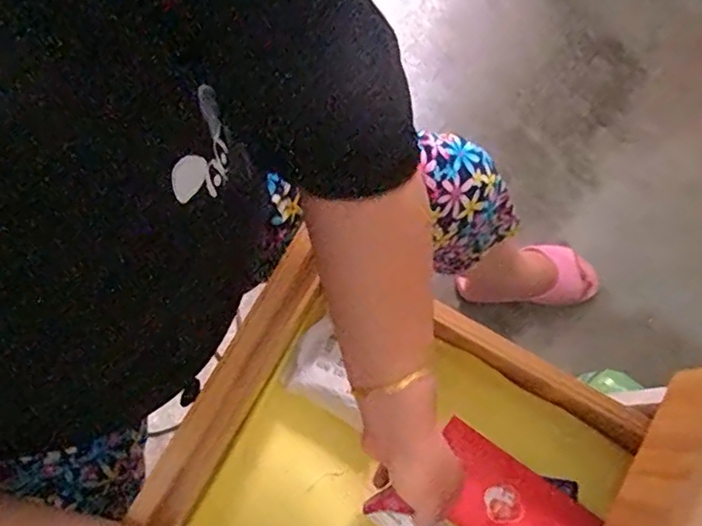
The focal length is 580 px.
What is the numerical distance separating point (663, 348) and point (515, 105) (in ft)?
1.714

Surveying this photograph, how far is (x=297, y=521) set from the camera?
1.747 feet

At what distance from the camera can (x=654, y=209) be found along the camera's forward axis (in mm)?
1172

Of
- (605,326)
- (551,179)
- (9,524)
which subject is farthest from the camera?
(551,179)

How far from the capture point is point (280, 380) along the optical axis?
0.553 m

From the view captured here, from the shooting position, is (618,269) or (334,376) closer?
(334,376)

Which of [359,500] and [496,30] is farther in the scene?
[496,30]

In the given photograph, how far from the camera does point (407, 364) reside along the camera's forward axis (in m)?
0.395

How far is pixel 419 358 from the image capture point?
393 mm

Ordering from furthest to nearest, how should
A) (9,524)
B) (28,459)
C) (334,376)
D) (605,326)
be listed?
(605,326) → (334,376) → (28,459) → (9,524)

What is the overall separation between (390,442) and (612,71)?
3.479 feet

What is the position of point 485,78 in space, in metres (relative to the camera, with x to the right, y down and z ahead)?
(0.253, -0.352, 1.234)

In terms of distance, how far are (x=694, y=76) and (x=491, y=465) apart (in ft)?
3.372

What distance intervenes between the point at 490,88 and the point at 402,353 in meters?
0.952

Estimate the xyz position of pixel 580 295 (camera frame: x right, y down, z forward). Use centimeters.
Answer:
(39.8, 6.4, 108.8)

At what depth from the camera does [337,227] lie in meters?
0.386

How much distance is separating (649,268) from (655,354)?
0.166 m

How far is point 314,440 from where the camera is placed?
549mm

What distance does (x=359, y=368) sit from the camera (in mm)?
410

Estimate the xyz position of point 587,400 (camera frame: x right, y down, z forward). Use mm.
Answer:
(192, 116, 496)

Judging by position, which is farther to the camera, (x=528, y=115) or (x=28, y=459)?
(x=528, y=115)

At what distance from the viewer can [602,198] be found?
3.844 feet

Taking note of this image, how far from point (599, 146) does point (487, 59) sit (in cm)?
27.1
